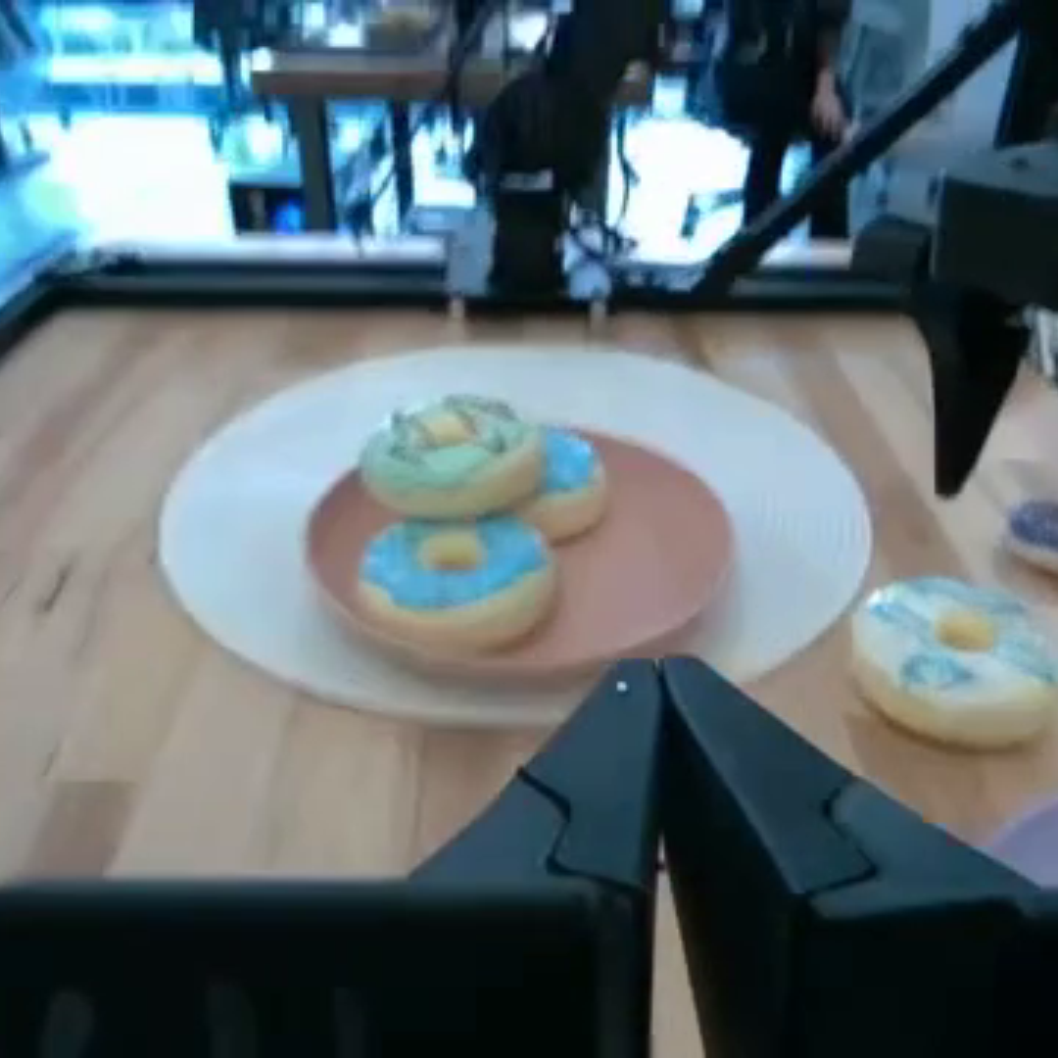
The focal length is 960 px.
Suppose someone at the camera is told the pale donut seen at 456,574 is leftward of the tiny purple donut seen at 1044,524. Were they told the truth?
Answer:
yes
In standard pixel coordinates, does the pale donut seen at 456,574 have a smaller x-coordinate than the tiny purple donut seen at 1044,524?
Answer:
yes
